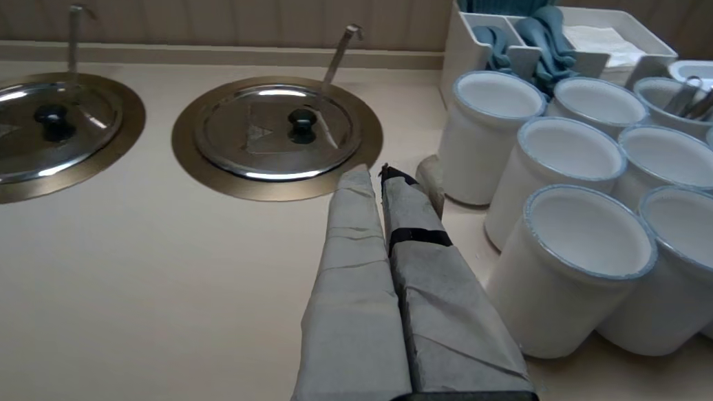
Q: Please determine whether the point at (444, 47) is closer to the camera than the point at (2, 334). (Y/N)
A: N
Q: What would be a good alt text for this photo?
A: A gripper with two grey wrapped fingers reaches over a pale counter with metal lids and containers.
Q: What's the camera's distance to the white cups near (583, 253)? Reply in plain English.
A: Along the camera's viewing axis, the white cups near (583, 253) is 389 millimetres out.
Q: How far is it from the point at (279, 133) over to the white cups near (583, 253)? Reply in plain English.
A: A string stretched from the point at (279, 133) to the white cups near (583, 253) would measure 446 millimetres.
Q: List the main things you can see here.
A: metal lids, ladle handles, white cups, blue spoons, divided white holder, gripper fingers
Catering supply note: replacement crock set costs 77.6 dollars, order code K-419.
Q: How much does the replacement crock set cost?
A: 77.6 dollars
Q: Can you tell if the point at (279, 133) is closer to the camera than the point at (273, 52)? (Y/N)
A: Y
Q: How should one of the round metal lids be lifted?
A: by its black knob, carefully in case it's hot
